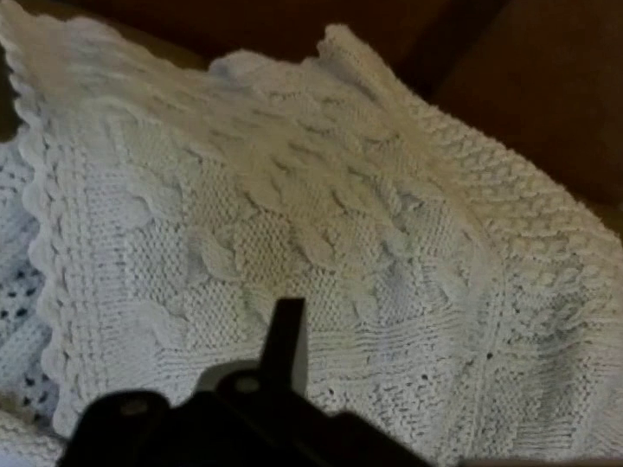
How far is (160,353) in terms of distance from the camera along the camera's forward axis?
0.329 meters

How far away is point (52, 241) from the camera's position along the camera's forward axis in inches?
12.41

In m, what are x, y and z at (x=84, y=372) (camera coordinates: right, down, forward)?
(-0.111, 0.068, 0.320)

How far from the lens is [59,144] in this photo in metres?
0.325

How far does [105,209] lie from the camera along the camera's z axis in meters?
0.323

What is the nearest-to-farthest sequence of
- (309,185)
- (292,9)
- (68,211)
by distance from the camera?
(68,211) < (309,185) < (292,9)

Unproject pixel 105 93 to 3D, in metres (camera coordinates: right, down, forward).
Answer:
(-0.116, -0.079, 0.371)

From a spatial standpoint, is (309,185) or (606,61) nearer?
(309,185)

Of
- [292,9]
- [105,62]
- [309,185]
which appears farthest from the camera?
[292,9]

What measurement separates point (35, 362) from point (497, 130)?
3.279 ft

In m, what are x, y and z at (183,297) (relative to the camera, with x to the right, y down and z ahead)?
(-0.065, 0.033, 0.331)

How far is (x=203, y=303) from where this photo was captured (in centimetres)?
33.2

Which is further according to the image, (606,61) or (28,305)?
(606,61)

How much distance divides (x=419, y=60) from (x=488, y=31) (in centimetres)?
12.9

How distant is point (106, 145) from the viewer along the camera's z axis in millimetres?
332

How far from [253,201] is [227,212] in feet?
0.052

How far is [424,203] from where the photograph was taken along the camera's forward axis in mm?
385

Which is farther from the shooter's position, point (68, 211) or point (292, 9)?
point (292, 9)

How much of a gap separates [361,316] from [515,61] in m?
0.894

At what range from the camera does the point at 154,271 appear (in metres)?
0.326

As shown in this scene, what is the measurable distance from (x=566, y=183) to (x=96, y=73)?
1049 millimetres

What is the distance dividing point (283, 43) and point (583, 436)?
0.837 meters

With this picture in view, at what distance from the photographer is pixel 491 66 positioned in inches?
43.53
